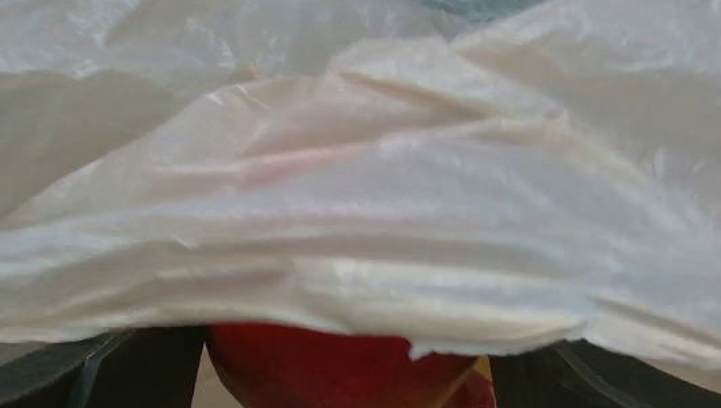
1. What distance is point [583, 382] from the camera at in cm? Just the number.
8
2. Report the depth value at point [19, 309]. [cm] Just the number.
10
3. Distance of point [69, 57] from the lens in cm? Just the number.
15
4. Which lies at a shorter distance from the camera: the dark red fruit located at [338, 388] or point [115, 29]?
dark red fruit located at [338, 388]
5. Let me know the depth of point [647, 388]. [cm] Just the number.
8
